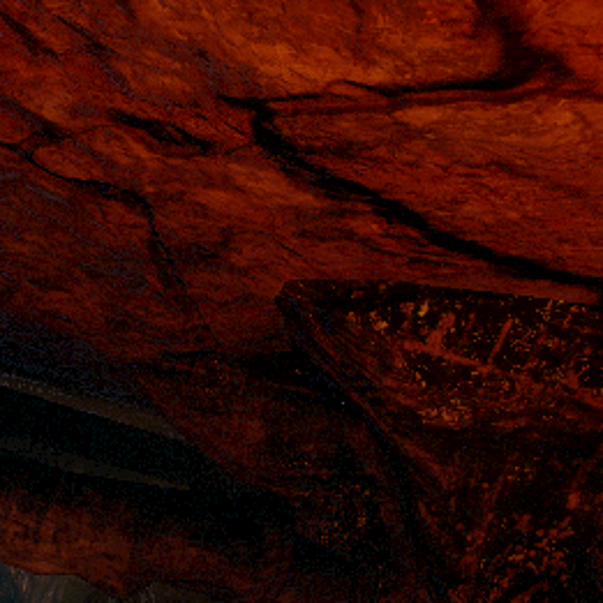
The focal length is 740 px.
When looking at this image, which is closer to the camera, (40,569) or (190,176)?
(190,176)

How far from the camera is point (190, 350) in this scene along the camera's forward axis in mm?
2692

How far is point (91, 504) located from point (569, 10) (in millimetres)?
2282

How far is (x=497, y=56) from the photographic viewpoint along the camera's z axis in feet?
3.31

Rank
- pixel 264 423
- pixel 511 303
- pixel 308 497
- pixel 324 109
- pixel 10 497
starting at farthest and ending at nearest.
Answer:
pixel 308 497, pixel 264 423, pixel 10 497, pixel 511 303, pixel 324 109

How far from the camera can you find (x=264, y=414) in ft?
9.71

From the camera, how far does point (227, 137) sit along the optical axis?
1.49 metres

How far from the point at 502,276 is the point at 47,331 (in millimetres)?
1694

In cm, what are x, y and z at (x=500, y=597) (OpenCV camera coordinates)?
(64, 97, 260)

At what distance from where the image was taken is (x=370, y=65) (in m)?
1.10

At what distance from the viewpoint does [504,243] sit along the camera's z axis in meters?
1.72

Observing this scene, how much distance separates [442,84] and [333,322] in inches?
44.2

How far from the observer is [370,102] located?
1226 mm

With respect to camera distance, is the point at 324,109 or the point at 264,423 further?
the point at 264,423

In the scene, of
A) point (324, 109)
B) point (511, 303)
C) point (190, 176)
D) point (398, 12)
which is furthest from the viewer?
point (511, 303)

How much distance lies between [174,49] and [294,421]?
1986 mm

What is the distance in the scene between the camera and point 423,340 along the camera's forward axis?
2.10 meters

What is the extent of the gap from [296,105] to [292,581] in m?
2.27

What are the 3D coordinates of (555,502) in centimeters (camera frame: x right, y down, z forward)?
(78, 62, 245)

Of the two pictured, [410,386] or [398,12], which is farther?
[410,386]

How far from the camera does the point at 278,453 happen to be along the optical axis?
310 centimetres

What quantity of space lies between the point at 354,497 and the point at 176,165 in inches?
78.5

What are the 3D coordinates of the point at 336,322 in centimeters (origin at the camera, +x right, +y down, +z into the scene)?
(9, 5, 216)
